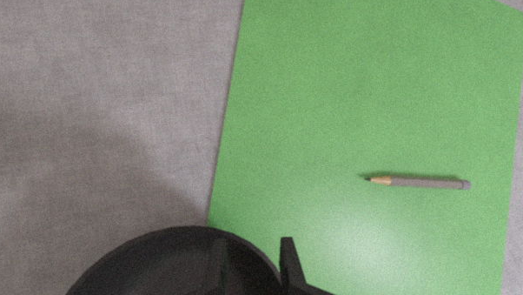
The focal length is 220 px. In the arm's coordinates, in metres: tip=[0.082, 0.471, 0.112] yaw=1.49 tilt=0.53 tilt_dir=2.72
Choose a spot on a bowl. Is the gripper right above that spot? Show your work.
Bowl: at (162, 278)
Where the gripper would land: (236, 213)
Error right in the image ≈ -0.057 m
Error up in the image ≈ -0.045 m
Image right, in the arm's axes = (cos(yaw), sin(yaw)) = (cos(1.49), sin(1.49)) = (0.081, 0.997)
Image up, in the arm's axes = (-sin(yaw), cos(yaw)) = (-0.997, 0.081)
Move = error right × image right + error up × image up = -0.057 × (0.081, 0.997) + (-0.045) × (-0.997, 0.081) = (0.040, -0.060) m
Goal = tip + move = (0.082, 0.471) + (0.040, -0.060) = (0.122, 0.411) m
Distance to move = √(0.040² + (-0.060)²) = 0.072 m
Lined up (within 0.02 m)? 0.072 ≥ 0.02, so no
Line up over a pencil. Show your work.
Pencil: at (421, 182)
Where the gripper would land: (236, 213)
Error right in the image ≈ 0.180 m
Error up in the image ≈ 0.020 m
Image right, in the arm's axes = (cos(yaw), sin(yaw)) = (cos(1.49), sin(1.49)) = (0.081, 0.997)
Image up, in the arm's axes = (-sin(yaw), cos(yaw)) = (-0.997, 0.081)
Move = error right × image right + error up × image up = 0.180 × (0.081, 0.997) + 0.020 × (-0.997, 0.081) = (-0.005, 0.181) m
Goal = tip + move = (0.082, 0.471) + (-0.005, 0.181) = (0.077, 0.652) m
Distance to move = √((-0.005)² + 0.181²) = 0.181 m
Already lined up (within 0.02 m)? 0.181 ≥ 0.02, so no
